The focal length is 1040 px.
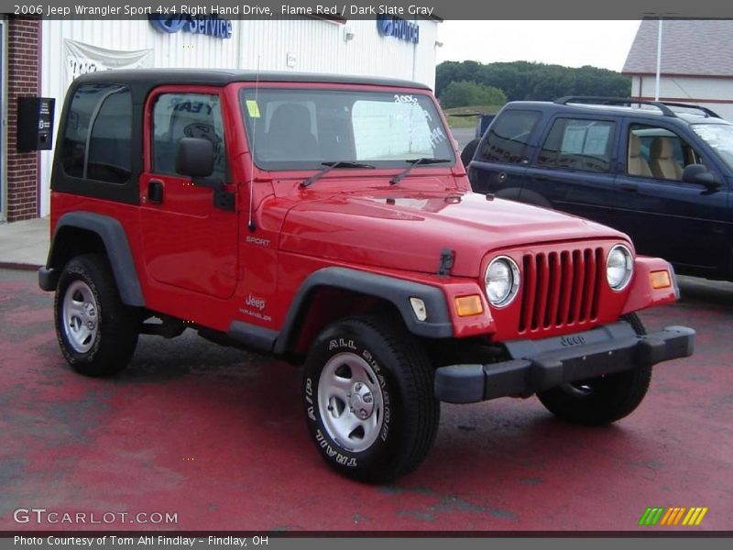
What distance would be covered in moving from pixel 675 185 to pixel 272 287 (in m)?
5.31

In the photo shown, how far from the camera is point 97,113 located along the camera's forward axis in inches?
270

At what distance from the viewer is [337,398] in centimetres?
522

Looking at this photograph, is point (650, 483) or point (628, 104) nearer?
point (650, 483)

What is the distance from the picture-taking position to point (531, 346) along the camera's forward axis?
4.98 m

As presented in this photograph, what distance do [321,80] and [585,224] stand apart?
1855mm

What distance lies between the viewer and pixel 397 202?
569cm

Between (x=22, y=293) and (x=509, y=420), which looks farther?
(x=22, y=293)

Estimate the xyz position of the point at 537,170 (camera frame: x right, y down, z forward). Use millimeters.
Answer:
(1706, -1038, 10359)

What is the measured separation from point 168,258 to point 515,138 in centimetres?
537

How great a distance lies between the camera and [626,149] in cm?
988

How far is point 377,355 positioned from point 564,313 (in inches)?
39.0

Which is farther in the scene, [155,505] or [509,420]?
[509,420]

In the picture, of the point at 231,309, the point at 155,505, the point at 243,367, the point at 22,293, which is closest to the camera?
the point at 155,505

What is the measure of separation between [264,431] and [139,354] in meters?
2.04

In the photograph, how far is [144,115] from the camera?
21.1 ft

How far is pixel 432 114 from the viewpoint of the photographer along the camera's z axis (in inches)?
262

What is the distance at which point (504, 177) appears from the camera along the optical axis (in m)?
10.6

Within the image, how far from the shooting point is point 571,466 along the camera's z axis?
18.0ft

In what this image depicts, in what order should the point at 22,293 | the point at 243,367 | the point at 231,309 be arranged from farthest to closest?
the point at 22,293, the point at 243,367, the point at 231,309

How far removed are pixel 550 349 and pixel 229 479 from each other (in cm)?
170

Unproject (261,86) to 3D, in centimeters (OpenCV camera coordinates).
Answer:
(-60, -109, 598)

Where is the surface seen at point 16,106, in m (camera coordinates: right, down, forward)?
(-4.65, -2.23, 13.76)
